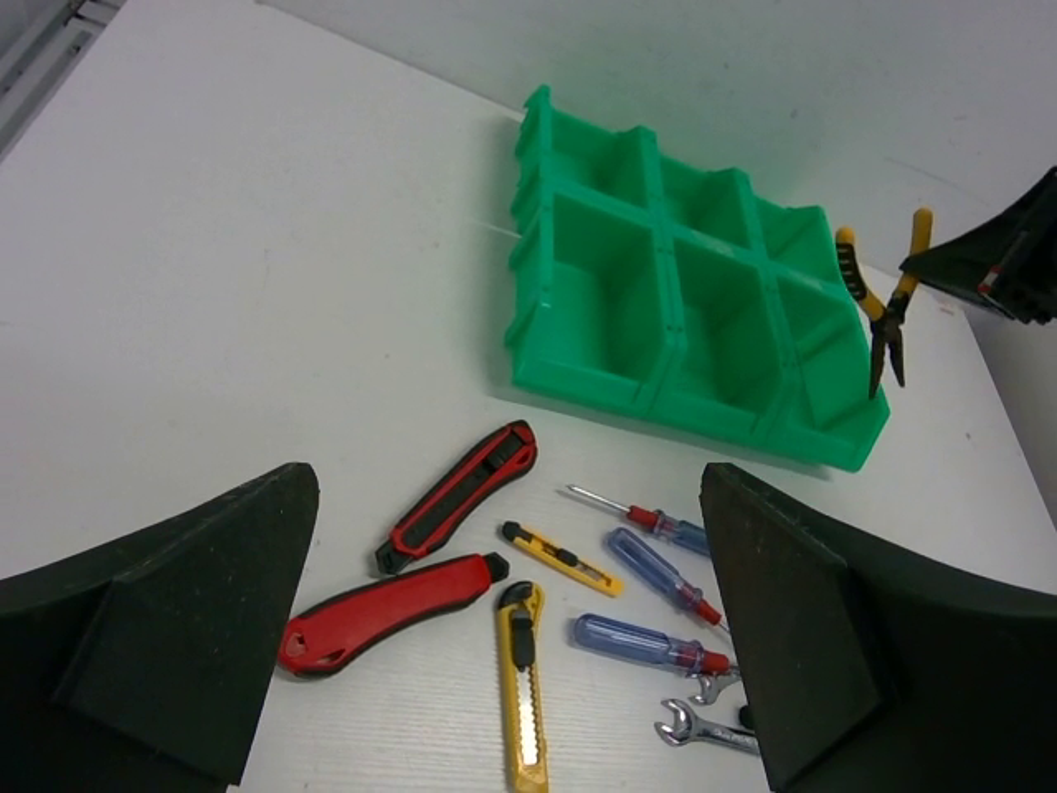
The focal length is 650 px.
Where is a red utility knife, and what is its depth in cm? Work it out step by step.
Location: (504, 455)
Opposite edges: (439, 480), (468, 513)
Size in the image = √((468 − 439)² + (513 − 480)²) = 44 px
Real size ≈ 2.9 cm
Depth = focal length × real size ÷ size in the image = 650 × 2.9 ÷ 44 = 42.8 cm
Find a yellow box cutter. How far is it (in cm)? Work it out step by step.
Location: (534, 544)
Opposite edges: (502, 527), (619, 591)
Size in the image = √((619 − 502)² + (591 − 527)²) = 133 px
Real size ≈ 9.9 cm
Depth = focal length × real size ÷ size in the image = 650 × 9.9 ÷ 133 = 48.4 cm
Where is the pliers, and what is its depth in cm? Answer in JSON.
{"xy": [886, 318], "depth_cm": 55.1}
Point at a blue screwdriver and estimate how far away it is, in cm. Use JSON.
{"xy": [681, 532], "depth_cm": 50.8}
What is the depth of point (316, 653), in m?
0.350
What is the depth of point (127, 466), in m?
0.375
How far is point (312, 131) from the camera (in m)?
0.572
